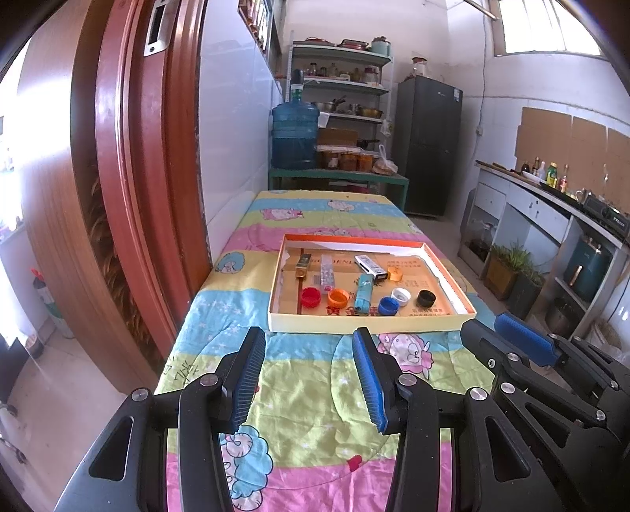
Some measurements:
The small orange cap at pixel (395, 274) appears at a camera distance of forty centimetres.
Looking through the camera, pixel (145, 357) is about forty-seven centimetres away.
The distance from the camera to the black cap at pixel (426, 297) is thirty-six centimetres.
